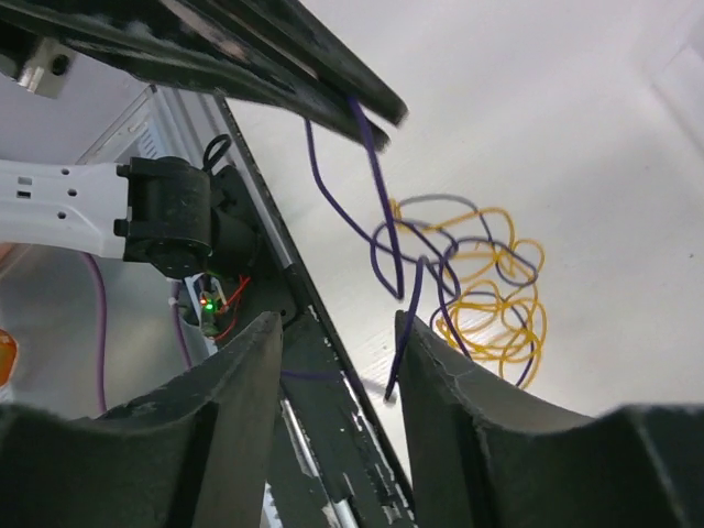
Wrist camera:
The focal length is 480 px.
Identify whichever of the spot at pixel (635,506) and the spot at pixel (678,175) lies farther from the camera.
Answer:
spot at pixel (678,175)
Which is closer to the camera if you compare the spot at pixel (411,267) and the spot at pixel (268,266)?
Answer:
spot at pixel (411,267)
How far is the spot at pixel (185,298) from where the picture was taken? In metres, please. Number only.
Answer:
0.518
Find the depth of the spot at pixel (506,405). In metres, please. Number only.
Answer:
0.076
Find the depth of the spot at pixel (591,81). In metres, please. Number only.
Answer:
0.367
